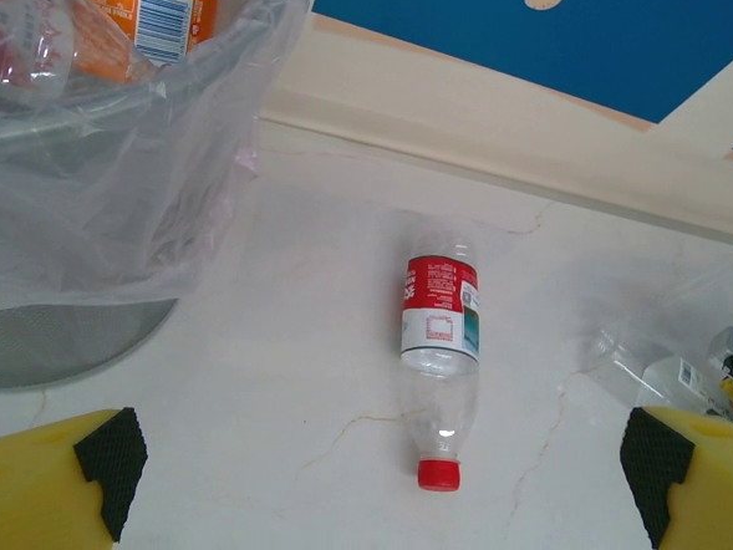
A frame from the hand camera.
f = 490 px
1. Turn the image upside down: which of the bottle seen at <438, 382> or the red cap seen at <438, 475> would now appear higher?
the red cap
2. Would a small leftward step of the gripper, as seen by the wrist camera, shrink its side-to-side gap to the bottle seen at <438, 382>?
no
